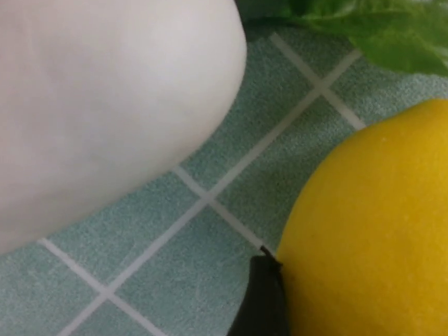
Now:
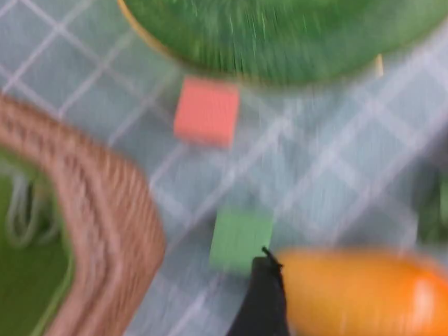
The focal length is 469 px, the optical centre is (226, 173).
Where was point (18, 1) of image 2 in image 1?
out of view
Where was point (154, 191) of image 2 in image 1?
out of view
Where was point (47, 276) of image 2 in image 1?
out of view
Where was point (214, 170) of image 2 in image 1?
out of view
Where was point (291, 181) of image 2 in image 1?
out of view
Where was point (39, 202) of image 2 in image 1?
out of view
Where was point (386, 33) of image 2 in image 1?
out of view
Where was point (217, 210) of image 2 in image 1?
out of view
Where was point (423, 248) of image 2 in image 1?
out of view
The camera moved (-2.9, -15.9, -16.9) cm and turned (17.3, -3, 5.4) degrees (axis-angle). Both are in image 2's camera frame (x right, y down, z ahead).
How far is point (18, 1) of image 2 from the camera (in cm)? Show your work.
Match in image 1: out of view, so can't triangulate
Estimated depth ≈ 32.7 cm
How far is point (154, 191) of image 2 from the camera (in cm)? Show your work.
Match in image 1: out of view, so can't triangulate
Estimated depth ≈ 31.7 cm
